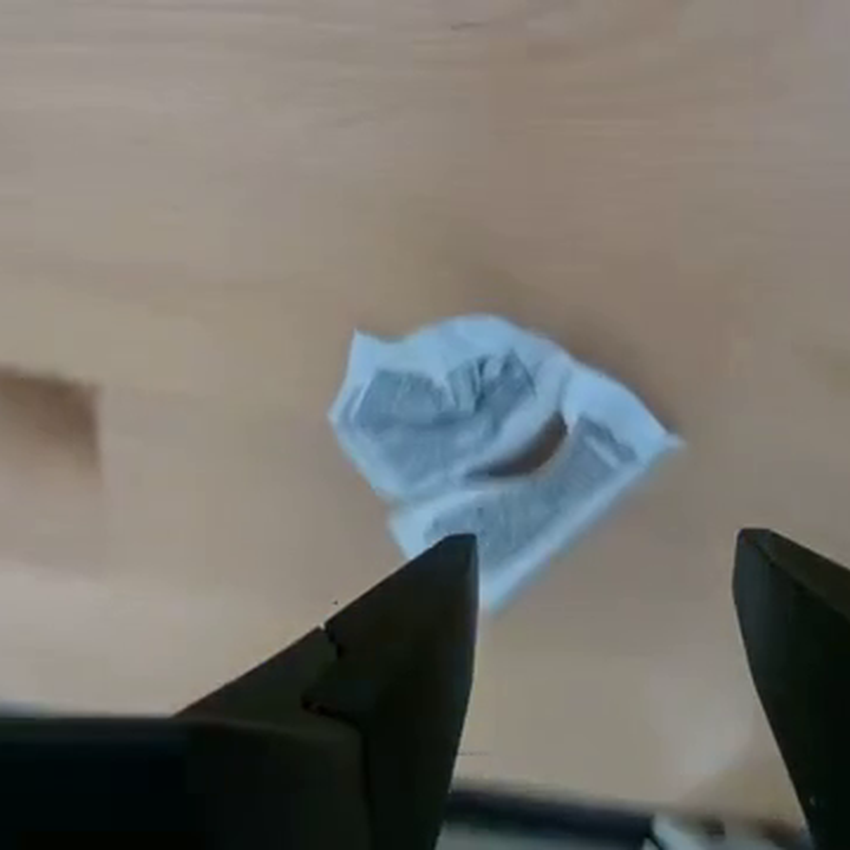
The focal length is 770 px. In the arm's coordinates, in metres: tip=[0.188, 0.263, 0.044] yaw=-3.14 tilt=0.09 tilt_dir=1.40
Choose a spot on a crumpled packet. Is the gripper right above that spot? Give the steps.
Crumpled packet: pixel (487, 445)
Spot straight below the gripper: (589, 422)
Gap right in the image ≈ -0.020 m
Gap up in the image ≈ -0.006 m
Image right, in the arm's axes = (cos(yaw), sin(yaw)) = (cos(-3.14), sin(-3.14)) = (-1.000, -0.002)
Image up, in the arm's axes = (-sin(yaw), cos(yaw)) = (0.002, -1.000)
Move = gap right · image right + gap up · image up = -0.020 · (-1.000, -0.002) + (-0.006) · (0.002, -1.000) = (0.020, 0.006) m
New position = tip + move = (0.188, 0.263) + (0.020, 0.006) = (0.208, 0.269) m
Length of the move = √(0.020² + 0.006²) = 0.021 m
Lined up (within 0.02 m)? 0.021 ≥ 0.02, so no
